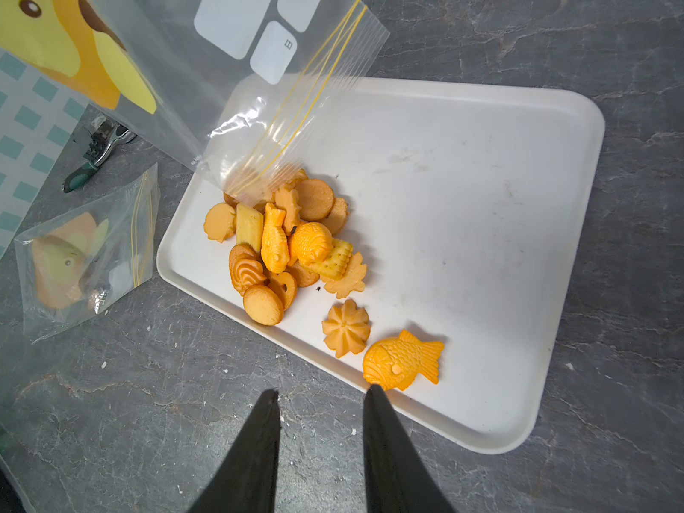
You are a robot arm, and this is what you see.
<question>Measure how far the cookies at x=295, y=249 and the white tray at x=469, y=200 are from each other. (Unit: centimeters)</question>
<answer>15.9 centimeters</answer>
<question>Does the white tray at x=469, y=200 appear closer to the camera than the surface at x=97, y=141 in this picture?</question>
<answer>yep</answer>
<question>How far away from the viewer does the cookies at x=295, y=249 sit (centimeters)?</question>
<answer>26.3 centimeters</answer>
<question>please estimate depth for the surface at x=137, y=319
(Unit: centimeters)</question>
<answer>32.7 centimeters</answer>
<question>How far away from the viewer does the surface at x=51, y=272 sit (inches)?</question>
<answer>13.7 inches</answer>
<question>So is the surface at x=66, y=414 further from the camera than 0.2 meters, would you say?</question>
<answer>yep</answer>
